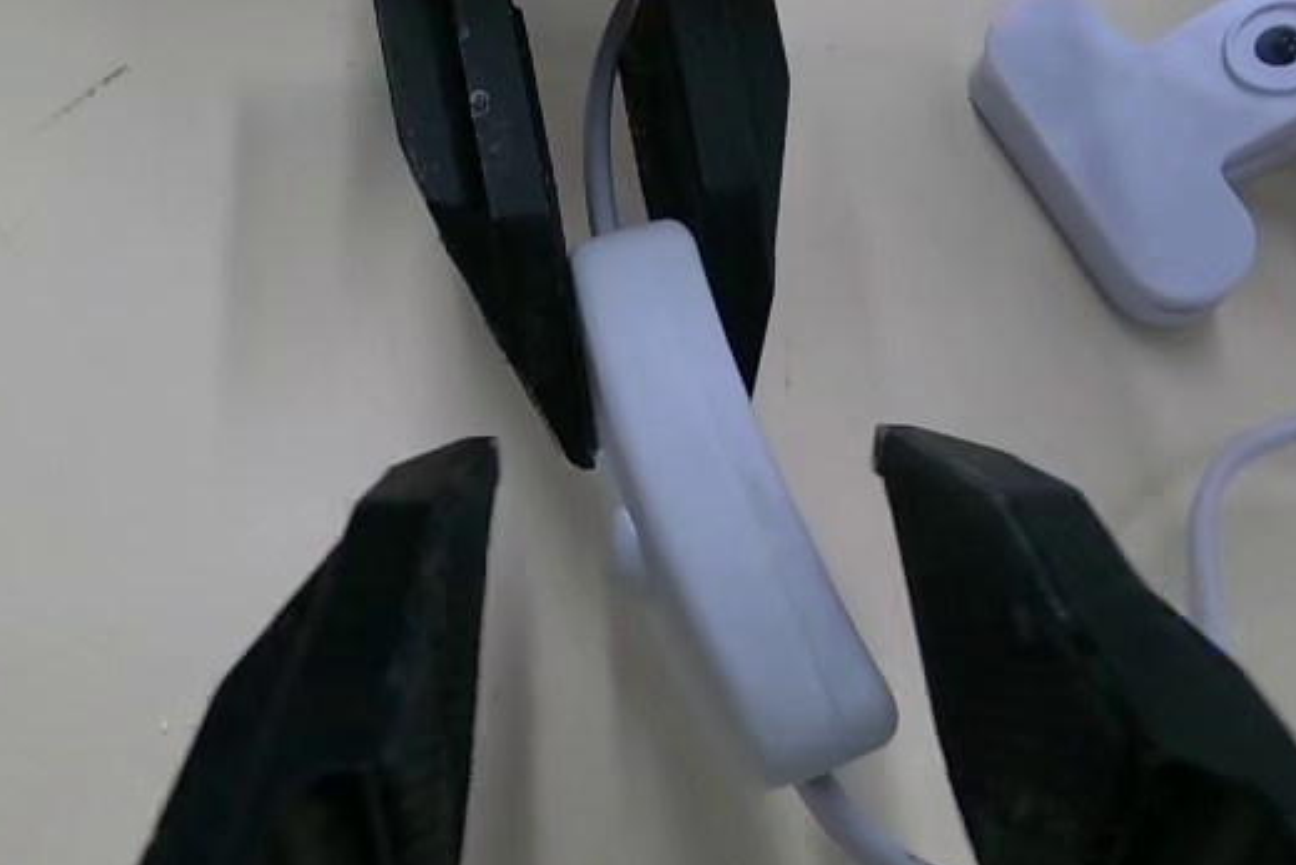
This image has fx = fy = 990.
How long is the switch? around 0.055 metres
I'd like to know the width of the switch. My estimate is 0.018 metres.
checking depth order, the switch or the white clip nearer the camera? The switch sits closer.
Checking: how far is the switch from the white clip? Looks like 0.160 metres.
